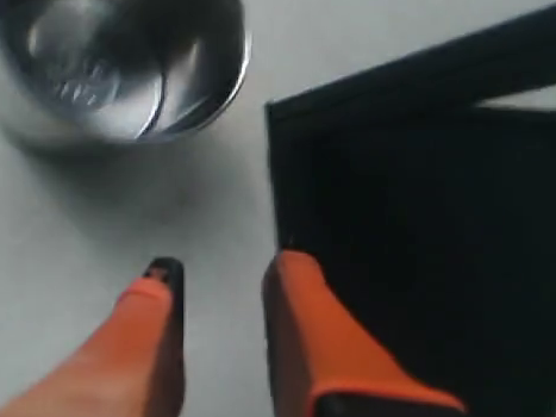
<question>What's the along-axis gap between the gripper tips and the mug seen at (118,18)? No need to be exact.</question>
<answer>14 cm.</answer>
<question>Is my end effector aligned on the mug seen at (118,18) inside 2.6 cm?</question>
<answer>No.</answer>
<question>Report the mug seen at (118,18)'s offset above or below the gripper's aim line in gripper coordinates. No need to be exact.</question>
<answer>Up: 4 cm.</answer>
